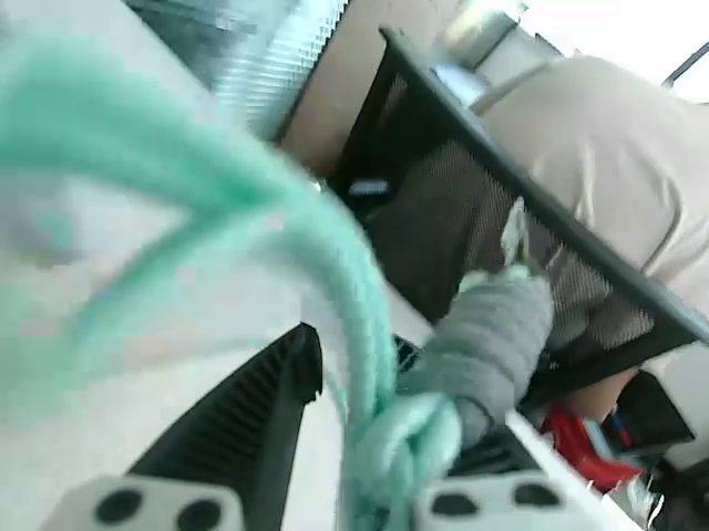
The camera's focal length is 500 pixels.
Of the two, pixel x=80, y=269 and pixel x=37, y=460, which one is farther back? Pixel x=80, y=269 sits farther back.
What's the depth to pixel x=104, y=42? It's about 48.0 centimeters away.
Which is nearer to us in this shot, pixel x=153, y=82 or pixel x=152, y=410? Pixel x=152, y=410, it seems.
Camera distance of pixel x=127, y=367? I'd estimate 29.4 centimeters.
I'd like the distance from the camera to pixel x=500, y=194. About 53.8 centimeters from the camera.
